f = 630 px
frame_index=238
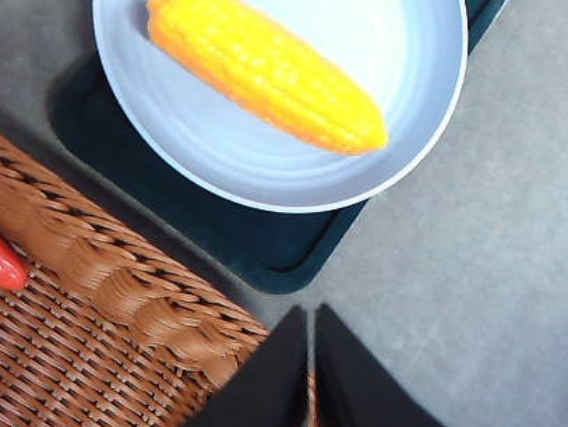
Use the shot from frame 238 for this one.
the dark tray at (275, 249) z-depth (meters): 0.350
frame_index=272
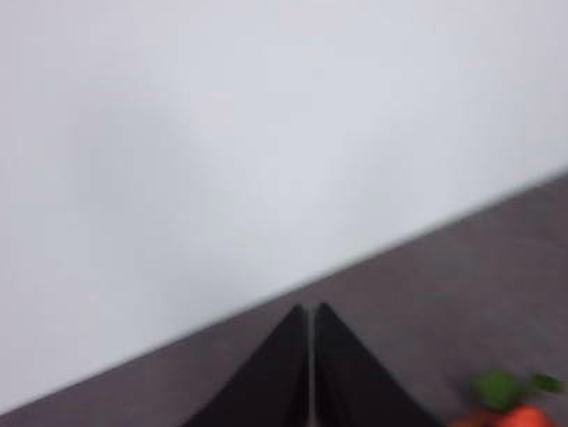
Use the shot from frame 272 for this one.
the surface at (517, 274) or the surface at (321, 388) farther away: surface at (517, 274)
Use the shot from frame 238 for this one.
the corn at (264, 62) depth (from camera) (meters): 0.315
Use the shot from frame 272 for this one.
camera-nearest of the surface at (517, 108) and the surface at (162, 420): surface at (162, 420)
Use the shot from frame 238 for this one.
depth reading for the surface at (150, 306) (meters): 0.292
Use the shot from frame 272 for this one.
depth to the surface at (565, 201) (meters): 0.851
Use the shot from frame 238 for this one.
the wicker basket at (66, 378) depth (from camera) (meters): 0.316
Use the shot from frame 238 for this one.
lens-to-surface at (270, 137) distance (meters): 0.351
